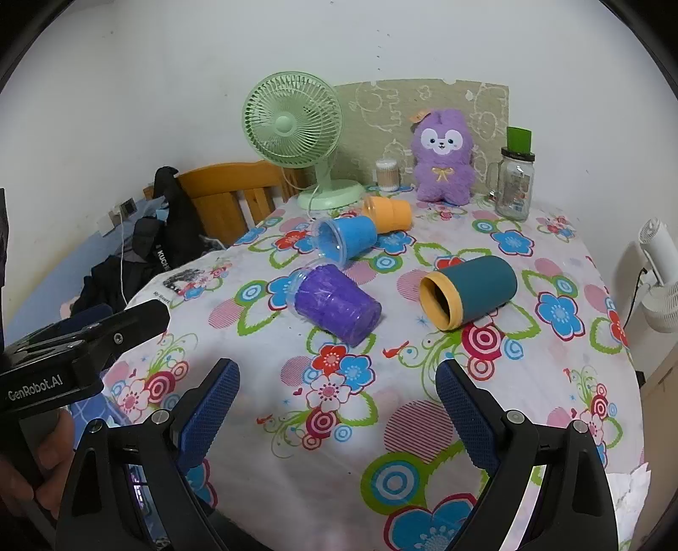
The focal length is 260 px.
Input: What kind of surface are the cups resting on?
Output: A table with a patterned cloth
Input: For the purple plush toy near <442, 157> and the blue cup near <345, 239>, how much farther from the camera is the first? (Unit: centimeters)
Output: 10.7
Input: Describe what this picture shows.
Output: A two-jawed gripper faces a table with a flowery cloth, holding several colorful cups, a green fan, a purple plush toy and a glass jar with a handle.
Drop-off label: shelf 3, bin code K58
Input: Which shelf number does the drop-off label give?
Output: Shelf 3
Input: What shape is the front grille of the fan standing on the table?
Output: The fan's front grille is round.
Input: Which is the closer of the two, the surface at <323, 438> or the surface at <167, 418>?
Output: surface at <167, 418>
